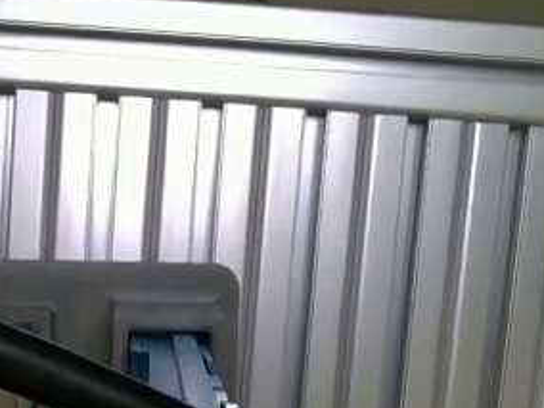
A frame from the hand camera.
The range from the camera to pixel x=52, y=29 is 28.3 centimetres.
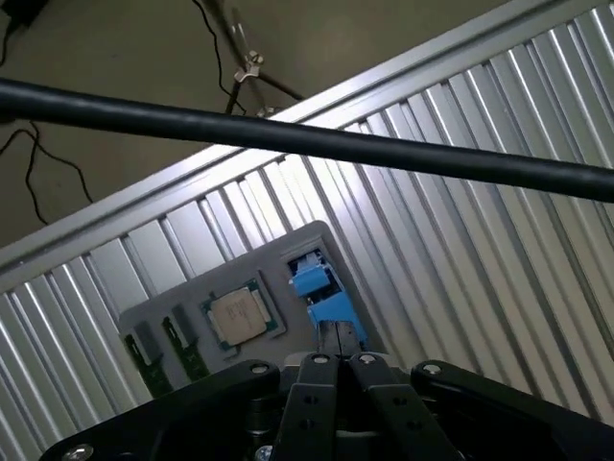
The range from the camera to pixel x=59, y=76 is 121.5 centimetres.
